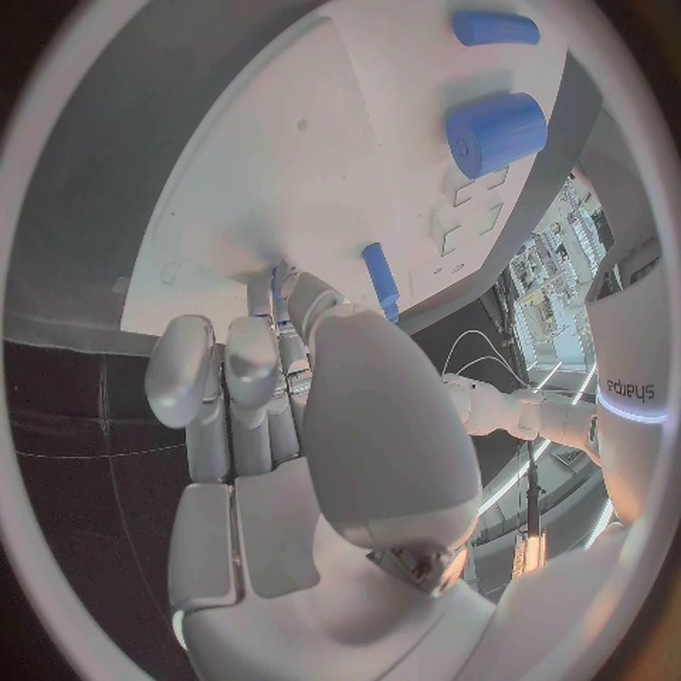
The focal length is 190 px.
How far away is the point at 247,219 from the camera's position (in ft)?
0.31

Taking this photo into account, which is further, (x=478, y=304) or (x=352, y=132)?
(x=478, y=304)

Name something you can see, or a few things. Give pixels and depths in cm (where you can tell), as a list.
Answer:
- thin blue rod (495, 26)
- short blue peg (380, 278): 13.6 cm
- thick blue cylinder (495, 135)

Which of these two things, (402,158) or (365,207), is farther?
(365,207)

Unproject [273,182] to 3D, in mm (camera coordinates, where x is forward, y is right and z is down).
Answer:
(83, -31, -65)

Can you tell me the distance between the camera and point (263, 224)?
0.10 m

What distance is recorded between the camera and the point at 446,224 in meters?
0.14

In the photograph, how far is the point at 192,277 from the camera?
12.1 cm

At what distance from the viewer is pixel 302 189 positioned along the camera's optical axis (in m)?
0.09

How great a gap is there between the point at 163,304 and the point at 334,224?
153mm

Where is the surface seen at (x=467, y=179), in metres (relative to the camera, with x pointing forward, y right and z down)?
(0.104, 0.100, -0.097)

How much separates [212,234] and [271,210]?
0.122 ft

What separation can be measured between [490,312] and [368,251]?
0.80 metres

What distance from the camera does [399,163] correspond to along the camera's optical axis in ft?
0.32

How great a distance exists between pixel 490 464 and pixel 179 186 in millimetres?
1322

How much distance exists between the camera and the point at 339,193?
105 mm

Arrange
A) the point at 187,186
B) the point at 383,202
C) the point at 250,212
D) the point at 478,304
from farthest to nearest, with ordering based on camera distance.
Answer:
the point at 478,304, the point at 383,202, the point at 250,212, the point at 187,186

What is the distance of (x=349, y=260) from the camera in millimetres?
168
